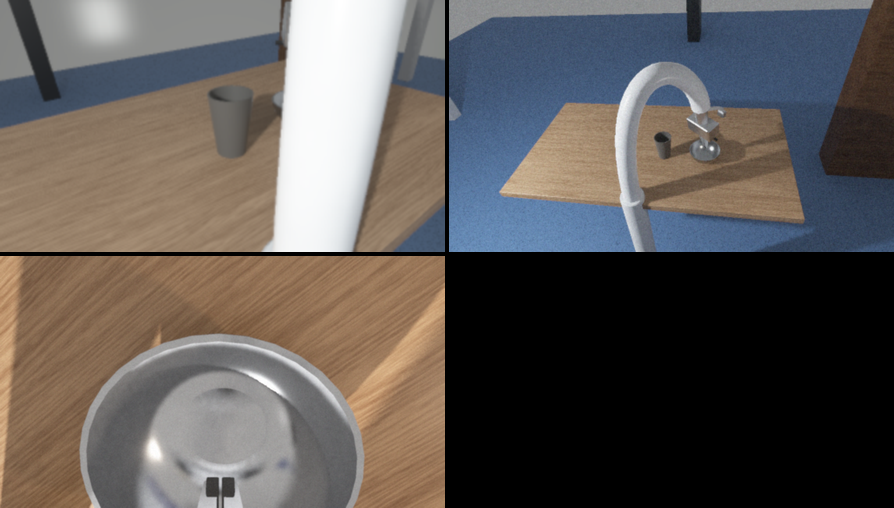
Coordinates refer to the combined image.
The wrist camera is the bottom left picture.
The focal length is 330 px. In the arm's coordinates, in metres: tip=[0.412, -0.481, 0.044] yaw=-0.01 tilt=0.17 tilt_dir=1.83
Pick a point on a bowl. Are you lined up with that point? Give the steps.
Bowl: pixel (221, 429)
Spot straight below the gripper: (225, 422)
Gap right in the picture ~ -0.003 m
Gap up in the picture ~ -0.004 m
Picture right, in the arm's axes = (cos(yaw), sin(yaw)) = (cos(-0.01), sin(-0.01)) = (1.000, -0.010)
Picture up, in the arm's axes = (-sin(yaw), cos(yaw)) = (0.010, 1.000)
Move = gap right * picture right + gap up * picture up = -0.003 * (1.000, -0.010) + (-0.004) * (0.010, 1.000) = (-0.003, -0.004) m
Target = tip + move = (0.412, -0.481) + (-0.003, -0.004) = (0.409, -0.485) m
Length of the move = sqrt((-0.003)**2 + (-0.004)**2) = 0.005 m
Lined up (within 0.02 m)? 0.005 < 0.02, so yes
